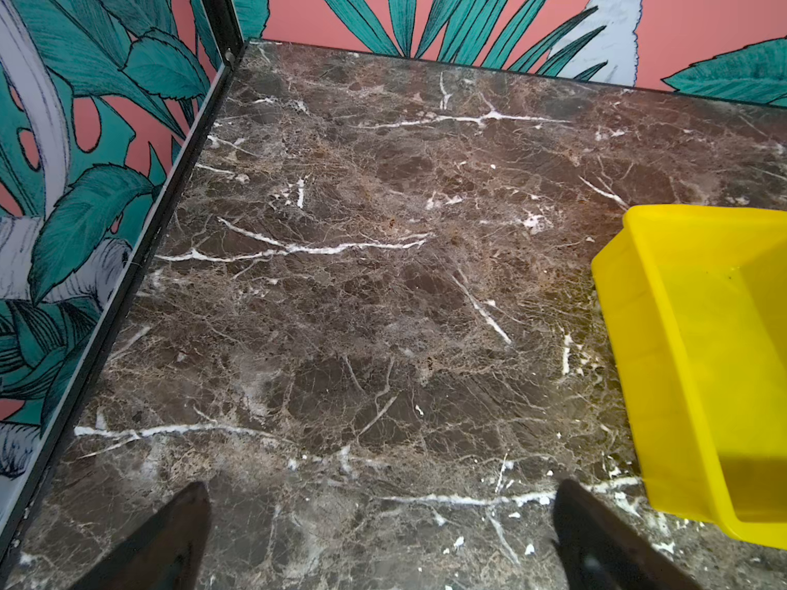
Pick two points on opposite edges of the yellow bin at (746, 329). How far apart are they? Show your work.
Physical size ~ 25.6 cm
Edge pixels: (739, 208), (739, 538)
Apparent size = 538 - 208 = 330 px
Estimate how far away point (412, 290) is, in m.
0.349
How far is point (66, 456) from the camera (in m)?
0.283
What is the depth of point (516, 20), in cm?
46.0
